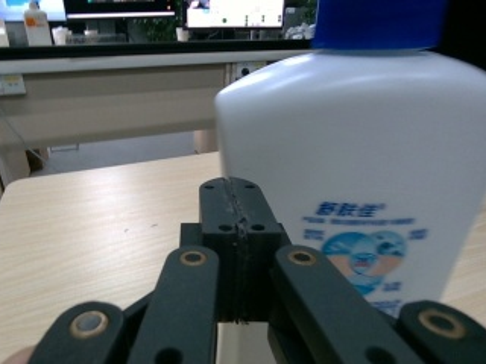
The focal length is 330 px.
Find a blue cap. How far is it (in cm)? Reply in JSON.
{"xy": [360, 25], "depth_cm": 11.5}
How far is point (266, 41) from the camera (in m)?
1.24
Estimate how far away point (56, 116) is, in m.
1.53
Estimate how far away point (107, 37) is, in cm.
181.1
